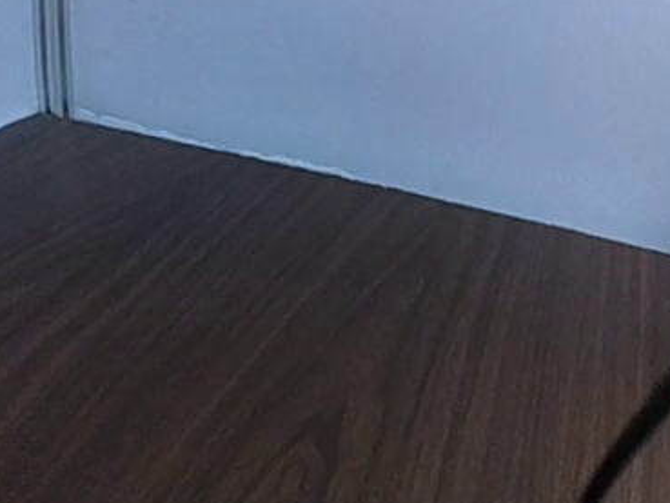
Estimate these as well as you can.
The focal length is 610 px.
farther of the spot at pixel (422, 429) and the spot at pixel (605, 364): the spot at pixel (605, 364)
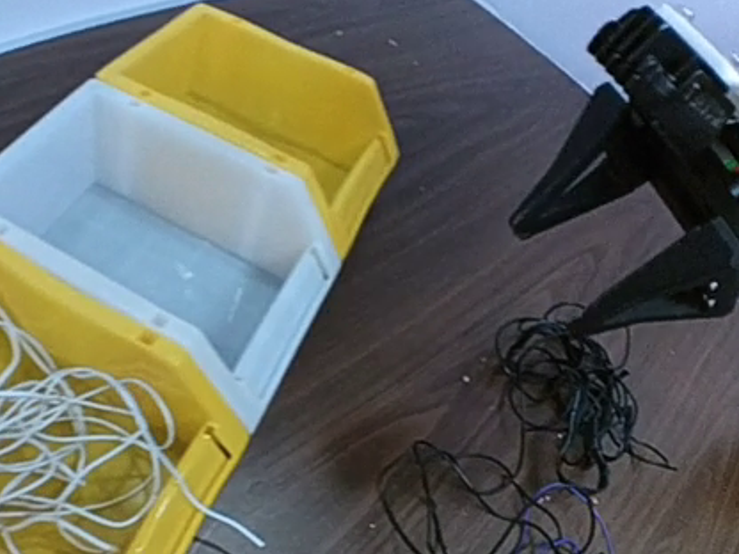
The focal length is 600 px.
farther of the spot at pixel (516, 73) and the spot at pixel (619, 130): the spot at pixel (516, 73)
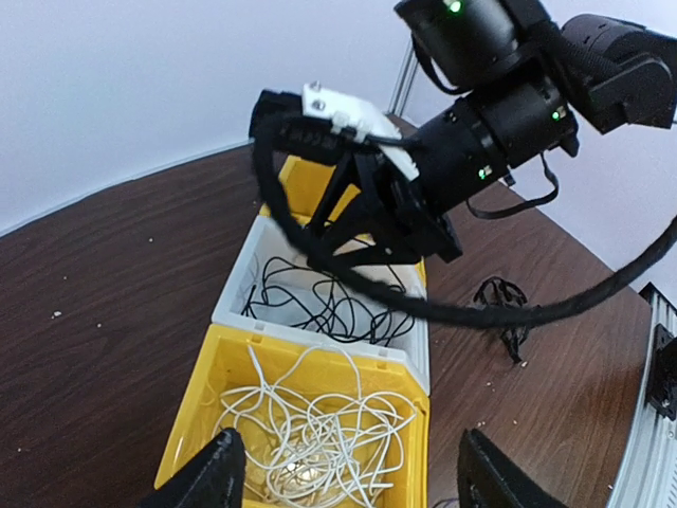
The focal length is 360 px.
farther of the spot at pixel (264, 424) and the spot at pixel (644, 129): the spot at pixel (644, 129)
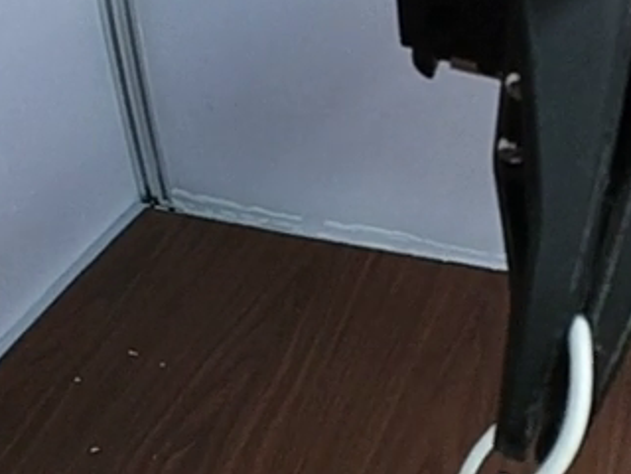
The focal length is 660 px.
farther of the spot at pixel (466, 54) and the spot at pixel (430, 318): the spot at pixel (430, 318)
